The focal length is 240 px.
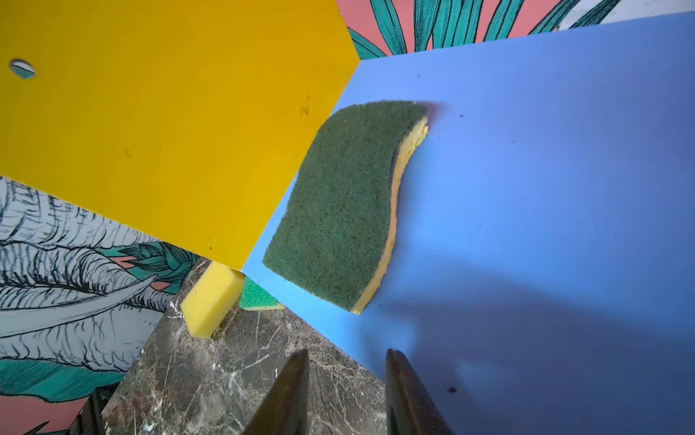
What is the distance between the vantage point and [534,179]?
112 millimetres

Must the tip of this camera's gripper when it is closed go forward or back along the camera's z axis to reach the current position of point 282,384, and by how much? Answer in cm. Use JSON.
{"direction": "back", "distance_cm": 2.1}

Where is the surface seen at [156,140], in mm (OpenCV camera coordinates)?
(-97, -41, 125)

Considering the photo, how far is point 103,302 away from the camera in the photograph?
0.428 metres

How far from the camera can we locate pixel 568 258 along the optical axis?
0.094m

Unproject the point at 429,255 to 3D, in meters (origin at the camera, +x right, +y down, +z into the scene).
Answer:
(0.042, 0.014, 0.121)

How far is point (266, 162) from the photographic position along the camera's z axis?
176mm

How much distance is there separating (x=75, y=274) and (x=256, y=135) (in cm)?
45.6

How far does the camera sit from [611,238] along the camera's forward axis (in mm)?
91

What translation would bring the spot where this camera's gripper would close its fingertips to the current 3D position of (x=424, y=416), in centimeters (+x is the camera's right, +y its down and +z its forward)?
(2.1, -0.5, -3.2)

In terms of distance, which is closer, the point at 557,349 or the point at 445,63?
the point at 557,349

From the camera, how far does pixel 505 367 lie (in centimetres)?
9.0

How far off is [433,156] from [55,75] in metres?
0.174

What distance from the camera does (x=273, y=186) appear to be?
0.185m

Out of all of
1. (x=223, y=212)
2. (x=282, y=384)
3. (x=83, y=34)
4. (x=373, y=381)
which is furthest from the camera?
(x=373, y=381)

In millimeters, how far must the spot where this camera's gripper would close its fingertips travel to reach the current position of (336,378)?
195

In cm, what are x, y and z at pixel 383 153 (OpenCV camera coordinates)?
(2.1, -3.6, 13.2)

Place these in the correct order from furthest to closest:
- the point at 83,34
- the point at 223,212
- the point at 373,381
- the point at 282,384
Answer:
the point at 373,381 → the point at 223,212 → the point at 83,34 → the point at 282,384

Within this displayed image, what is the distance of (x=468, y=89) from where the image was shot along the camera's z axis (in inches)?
5.97

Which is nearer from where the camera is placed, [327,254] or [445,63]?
[327,254]

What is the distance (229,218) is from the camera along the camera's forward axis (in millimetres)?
166

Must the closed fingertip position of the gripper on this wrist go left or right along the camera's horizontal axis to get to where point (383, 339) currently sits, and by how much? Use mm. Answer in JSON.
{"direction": "right", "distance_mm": 19}

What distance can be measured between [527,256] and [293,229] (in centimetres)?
11.3

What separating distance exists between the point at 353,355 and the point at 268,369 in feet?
0.772

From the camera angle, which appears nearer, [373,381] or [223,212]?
[223,212]

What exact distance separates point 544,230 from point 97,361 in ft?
2.228

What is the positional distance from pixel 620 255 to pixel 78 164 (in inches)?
8.67
